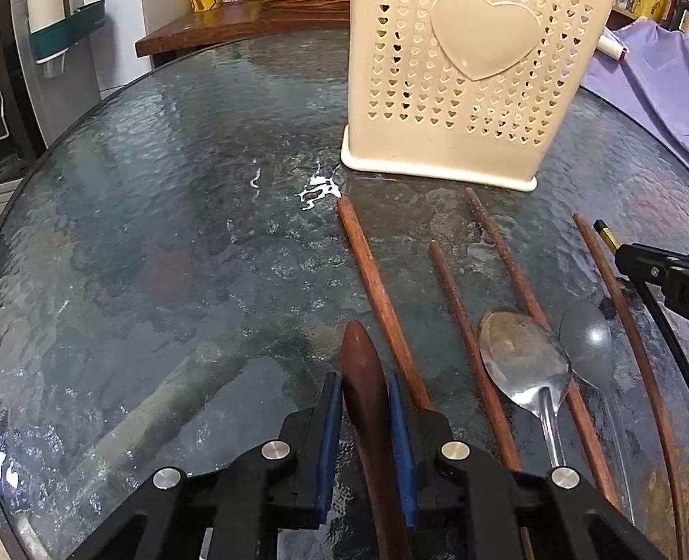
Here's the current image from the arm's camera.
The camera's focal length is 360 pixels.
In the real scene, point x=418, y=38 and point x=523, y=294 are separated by 13.9 cm, point to point.
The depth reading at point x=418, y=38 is 14.9 cm.
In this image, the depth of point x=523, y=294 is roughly 16.1 cm.
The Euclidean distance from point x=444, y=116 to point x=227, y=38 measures 60.6 cm.
